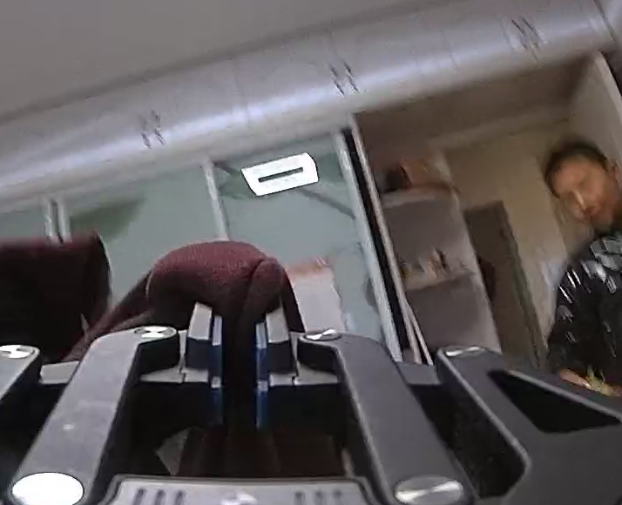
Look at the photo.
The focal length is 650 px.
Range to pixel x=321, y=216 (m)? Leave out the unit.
2.592
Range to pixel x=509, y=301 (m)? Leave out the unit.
3.080
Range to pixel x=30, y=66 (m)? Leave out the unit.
2.484
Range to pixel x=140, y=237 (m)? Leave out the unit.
2.621
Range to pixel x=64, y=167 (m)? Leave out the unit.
2.676
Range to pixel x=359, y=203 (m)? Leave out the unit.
2.593
